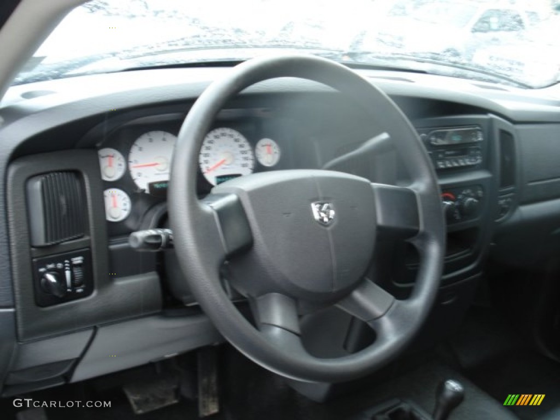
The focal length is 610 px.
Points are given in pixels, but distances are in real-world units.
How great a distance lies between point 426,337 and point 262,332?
1068 mm

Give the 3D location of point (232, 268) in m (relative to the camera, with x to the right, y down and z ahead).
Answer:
(-0.09, 0.11, 1.19)

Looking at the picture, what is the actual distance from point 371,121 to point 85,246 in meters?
0.78

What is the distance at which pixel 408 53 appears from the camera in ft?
7.45

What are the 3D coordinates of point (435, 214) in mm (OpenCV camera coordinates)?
(346, 10, 1361)

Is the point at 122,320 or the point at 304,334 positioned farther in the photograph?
the point at 304,334

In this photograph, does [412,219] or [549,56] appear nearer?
[412,219]

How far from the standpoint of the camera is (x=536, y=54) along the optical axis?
2508mm

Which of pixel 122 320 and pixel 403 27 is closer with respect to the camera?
pixel 122 320

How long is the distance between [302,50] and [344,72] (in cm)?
74

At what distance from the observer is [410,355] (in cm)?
209

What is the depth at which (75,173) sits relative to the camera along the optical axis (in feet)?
4.39

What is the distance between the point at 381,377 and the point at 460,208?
641mm

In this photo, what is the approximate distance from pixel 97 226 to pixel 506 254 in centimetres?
151

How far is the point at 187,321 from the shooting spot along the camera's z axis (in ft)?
5.21

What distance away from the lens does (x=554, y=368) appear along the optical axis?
2377mm

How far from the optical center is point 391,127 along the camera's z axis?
1349 mm

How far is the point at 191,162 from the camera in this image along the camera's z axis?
3.56 ft

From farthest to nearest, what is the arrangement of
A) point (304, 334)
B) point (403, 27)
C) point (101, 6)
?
point (403, 27), point (304, 334), point (101, 6)

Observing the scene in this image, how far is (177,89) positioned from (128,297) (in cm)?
50

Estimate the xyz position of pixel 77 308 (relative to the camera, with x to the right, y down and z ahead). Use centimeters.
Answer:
(-46, 22, 139)

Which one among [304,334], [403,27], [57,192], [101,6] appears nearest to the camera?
[57,192]

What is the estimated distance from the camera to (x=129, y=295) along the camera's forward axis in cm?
146
